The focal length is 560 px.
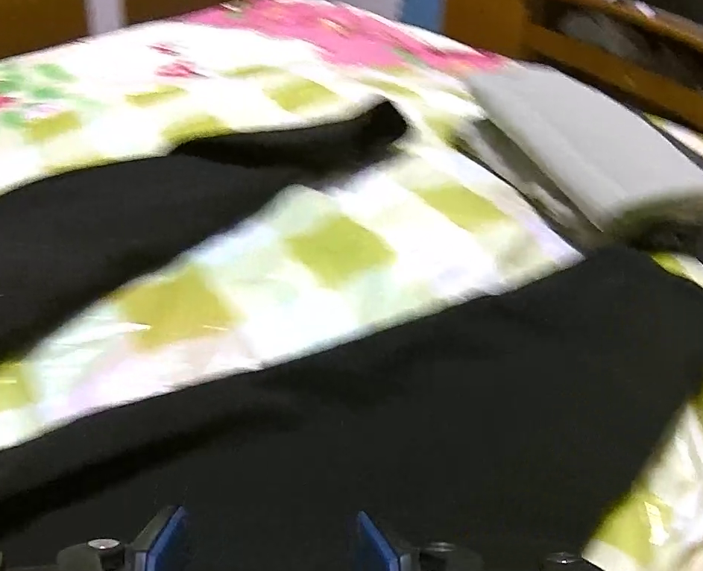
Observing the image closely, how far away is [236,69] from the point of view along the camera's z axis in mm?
630

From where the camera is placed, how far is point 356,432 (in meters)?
0.228

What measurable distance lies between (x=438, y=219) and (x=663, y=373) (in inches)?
7.28

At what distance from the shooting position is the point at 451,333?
273 millimetres

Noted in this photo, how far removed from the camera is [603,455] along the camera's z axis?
0.712 ft

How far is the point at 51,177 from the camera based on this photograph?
1.233 ft

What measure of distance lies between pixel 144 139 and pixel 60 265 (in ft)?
0.748

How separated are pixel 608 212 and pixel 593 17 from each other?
1.189 meters

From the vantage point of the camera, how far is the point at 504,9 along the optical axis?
4.717 feet

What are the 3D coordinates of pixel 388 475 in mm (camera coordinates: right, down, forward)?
(15, 74, 210)

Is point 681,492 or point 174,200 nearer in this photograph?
point 681,492

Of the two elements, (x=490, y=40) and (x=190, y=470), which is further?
(x=490, y=40)

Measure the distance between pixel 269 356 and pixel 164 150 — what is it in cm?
24.0

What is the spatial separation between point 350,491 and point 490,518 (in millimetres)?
55

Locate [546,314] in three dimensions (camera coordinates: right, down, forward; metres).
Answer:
(0.106, 0.012, 0.291)

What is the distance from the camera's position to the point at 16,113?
532 millimetres

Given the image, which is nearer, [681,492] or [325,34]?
[681,492]

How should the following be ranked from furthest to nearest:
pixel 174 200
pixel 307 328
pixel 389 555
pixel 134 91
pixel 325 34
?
pixel 325 34, pixel 134 91, pixel 174 200, pixel 307 328, pixel 389 555

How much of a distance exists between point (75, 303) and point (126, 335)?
38mm

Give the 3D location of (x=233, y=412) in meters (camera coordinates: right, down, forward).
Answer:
(-0.049, 0.053, 0.225)

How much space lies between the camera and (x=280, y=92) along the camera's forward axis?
1.803ft

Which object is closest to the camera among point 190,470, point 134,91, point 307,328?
point 190,470

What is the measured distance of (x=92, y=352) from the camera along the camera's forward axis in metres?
0.249
